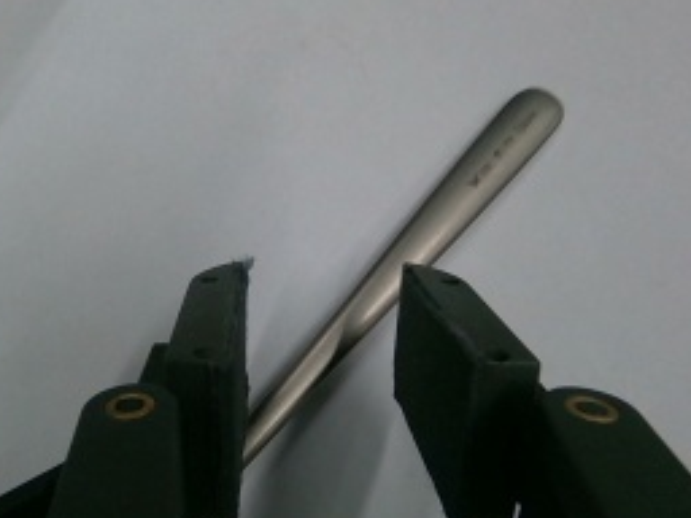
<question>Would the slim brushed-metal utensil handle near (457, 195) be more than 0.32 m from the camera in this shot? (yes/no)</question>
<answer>no</answer>
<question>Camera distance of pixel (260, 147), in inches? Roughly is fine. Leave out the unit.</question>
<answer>6</answer>
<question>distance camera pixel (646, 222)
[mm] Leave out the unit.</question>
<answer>146</answer>
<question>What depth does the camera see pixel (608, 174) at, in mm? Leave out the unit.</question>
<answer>151</answer>
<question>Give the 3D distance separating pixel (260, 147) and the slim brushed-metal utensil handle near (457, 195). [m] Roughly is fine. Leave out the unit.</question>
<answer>0.05</answer>
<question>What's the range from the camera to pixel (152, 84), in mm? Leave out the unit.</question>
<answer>143</answer>
